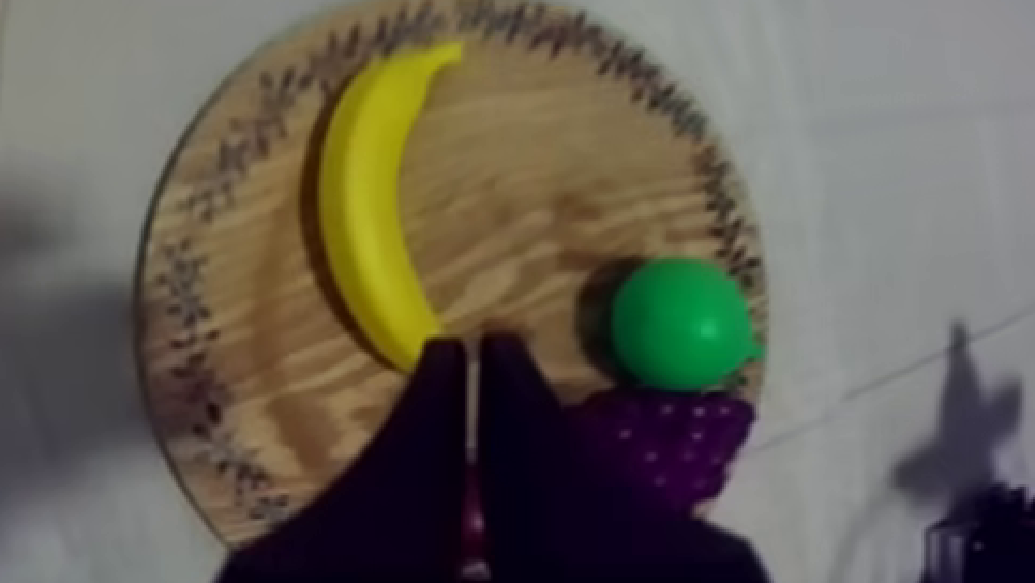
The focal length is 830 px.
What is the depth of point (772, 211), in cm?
46.7
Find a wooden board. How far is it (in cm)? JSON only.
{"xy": [568, 174], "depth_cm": 42.1}
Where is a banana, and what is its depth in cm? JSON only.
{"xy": [382, 99], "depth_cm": 35.6}
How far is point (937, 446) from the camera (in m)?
0.495
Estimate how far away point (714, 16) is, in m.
0.477
